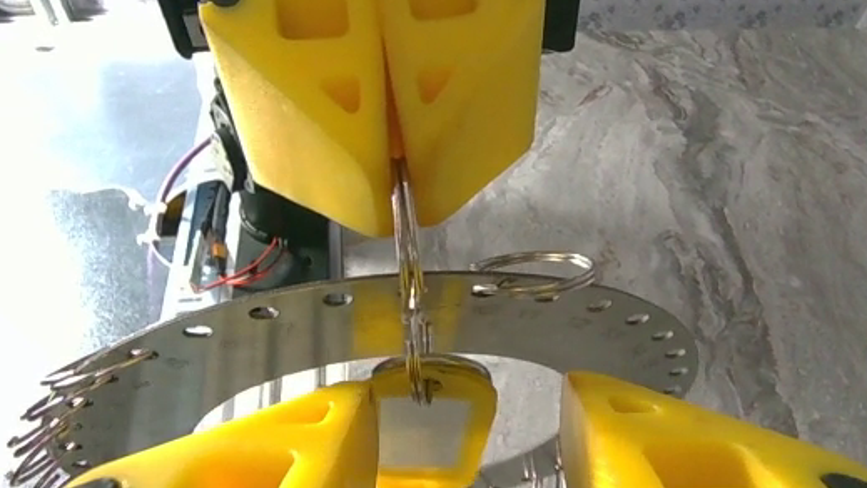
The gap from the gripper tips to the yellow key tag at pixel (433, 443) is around 1.9 cm.
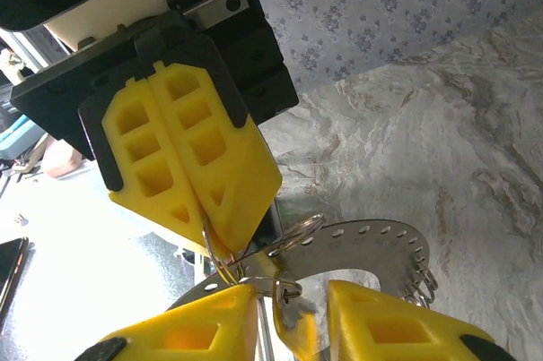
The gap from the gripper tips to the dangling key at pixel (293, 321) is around 2.1 cm.
